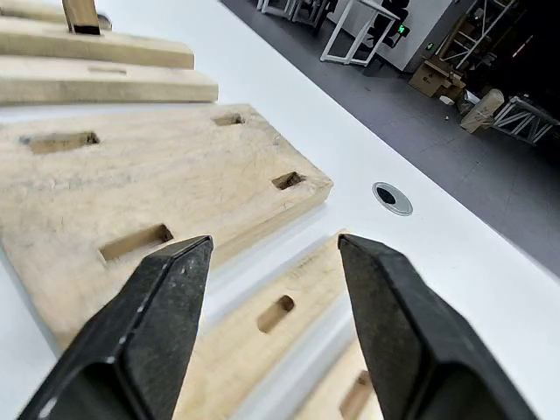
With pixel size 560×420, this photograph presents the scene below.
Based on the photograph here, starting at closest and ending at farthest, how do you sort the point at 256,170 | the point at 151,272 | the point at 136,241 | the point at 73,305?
the point at 151,272 < the point at 73,305 < the point at 136,241 < the point at 256,170

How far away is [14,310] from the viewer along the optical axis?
0.128 metres

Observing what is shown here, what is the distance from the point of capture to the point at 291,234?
0.231 meters

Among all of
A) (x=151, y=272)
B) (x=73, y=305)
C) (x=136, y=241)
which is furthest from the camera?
(x=136, y=241)

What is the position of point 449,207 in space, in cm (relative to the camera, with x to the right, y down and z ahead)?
(23.9, -2.5, 37.1)

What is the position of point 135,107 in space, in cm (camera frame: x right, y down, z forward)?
(-13.9, -11.5, 25.8)

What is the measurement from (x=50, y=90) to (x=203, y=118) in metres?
0.117

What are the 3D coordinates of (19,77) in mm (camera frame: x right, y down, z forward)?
(-190, -110, 191)

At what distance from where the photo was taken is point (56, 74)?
207mm

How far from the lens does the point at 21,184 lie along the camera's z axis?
0.142m

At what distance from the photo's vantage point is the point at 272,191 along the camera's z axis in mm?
219

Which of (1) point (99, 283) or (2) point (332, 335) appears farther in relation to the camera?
(2) point (332, 335)

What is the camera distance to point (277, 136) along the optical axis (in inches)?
10.93

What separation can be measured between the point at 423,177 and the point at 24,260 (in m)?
0.452

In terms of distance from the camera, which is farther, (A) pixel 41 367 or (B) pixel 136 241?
(B) pixel 136 241

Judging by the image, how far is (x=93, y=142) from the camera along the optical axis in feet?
0.626

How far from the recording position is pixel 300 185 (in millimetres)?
238

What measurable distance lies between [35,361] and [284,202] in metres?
0.172

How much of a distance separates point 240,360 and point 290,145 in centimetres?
21.0

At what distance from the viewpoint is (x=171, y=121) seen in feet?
0.741

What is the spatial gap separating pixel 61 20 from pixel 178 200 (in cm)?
28.8

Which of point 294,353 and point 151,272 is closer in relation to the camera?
point 151,272

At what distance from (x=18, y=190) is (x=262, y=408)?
0.173m
